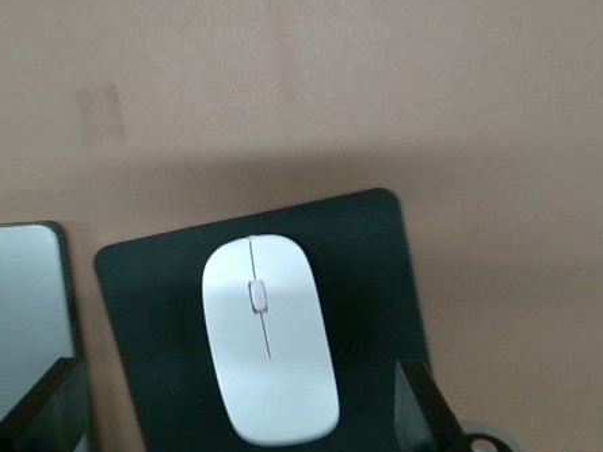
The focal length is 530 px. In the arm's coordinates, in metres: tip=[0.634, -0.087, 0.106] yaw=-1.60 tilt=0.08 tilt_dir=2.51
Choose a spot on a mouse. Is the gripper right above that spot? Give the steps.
Mouse: at (260, 297)
Going straight down, the gripper lands at: (264, 263)
Error right in the picture ≈ -0.003 m
Error up in the picture ≈ -0.016 m
Picture right, in the arm's axes = (cos(yaw), sin(yaw)) = (cos(-1.60), sin(-1.60)) = (-0.029, -1.000)
Picture up, in the arm's axes = (-sin(yaw), cos(yaw)) = (1.000, -0.029)
Move = error right × picture right + error up × picture up = -0.003 × (-0.029, -1.000) + (-0.016) × (1.000, -0.029) = (-0.016, 0.003) m
Goal = tip + move = (0.634, -0.087) + (-0.016, 0.003) = (0.618, -0.084) m
Distance to move = √((-0.016)² + 0.003²) = 0.016 m
Lined up (within 0.02 m)? 0.016 < 0.02, so yes
